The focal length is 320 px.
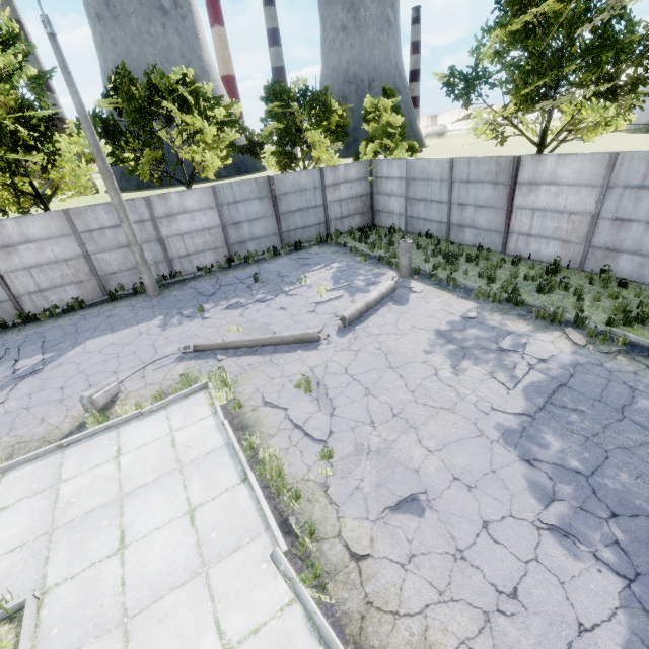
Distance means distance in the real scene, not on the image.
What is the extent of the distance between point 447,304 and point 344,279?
4.36 metres

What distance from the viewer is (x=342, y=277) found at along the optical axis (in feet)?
44.0

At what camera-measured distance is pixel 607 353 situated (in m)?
7.48

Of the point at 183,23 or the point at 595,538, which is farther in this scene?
the point at 183,23

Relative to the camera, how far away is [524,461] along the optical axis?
5375mm

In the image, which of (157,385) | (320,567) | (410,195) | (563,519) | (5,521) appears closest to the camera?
(320,567)

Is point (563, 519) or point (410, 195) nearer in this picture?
point (563, 519)

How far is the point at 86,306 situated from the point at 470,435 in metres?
14.9

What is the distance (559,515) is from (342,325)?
21.8ft

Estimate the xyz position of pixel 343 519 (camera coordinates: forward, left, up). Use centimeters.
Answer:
(488, -28, -293)

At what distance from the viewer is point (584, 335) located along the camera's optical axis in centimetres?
811

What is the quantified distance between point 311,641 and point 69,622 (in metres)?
3.13

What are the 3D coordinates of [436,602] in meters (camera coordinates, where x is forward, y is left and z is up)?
(3.91, -1.35, -3.35)

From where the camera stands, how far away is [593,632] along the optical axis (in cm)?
354

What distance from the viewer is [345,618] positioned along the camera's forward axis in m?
3.87

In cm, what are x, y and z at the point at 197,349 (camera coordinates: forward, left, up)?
(930, 365, -71)

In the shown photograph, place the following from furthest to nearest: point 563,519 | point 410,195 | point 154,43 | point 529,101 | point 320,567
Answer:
point 154,43
point 410,195
point 529,101
point 563,519
point 320,567

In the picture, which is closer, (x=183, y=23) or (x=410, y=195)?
(x=410, y=195)

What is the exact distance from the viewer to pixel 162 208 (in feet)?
46.6

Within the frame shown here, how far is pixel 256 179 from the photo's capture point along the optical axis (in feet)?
52.5

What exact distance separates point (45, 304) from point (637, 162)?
69.6 feet

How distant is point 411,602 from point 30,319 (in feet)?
51.4

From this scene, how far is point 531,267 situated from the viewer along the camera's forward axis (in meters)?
12.0
